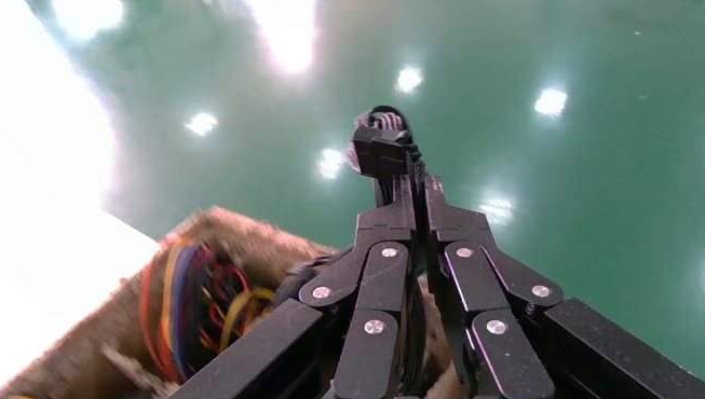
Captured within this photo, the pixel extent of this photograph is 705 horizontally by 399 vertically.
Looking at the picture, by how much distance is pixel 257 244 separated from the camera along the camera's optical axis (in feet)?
1.099

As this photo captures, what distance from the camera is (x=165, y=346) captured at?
0.292 m

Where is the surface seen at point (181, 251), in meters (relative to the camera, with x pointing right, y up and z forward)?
(-0.107, -0.033, 0.307)

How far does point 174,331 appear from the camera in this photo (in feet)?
0.934

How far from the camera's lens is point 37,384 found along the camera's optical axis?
0.896 feet

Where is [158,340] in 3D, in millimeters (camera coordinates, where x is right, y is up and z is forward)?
(-118, -86, 297)

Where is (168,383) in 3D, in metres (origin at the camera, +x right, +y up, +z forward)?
(-0.111, -0.112, 0.296)

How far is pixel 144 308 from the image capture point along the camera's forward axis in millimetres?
299

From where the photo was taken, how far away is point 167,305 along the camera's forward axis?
29.1 cm

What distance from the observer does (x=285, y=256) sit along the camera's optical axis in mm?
325

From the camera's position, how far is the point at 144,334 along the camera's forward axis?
0.969 feet

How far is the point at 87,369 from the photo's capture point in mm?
294
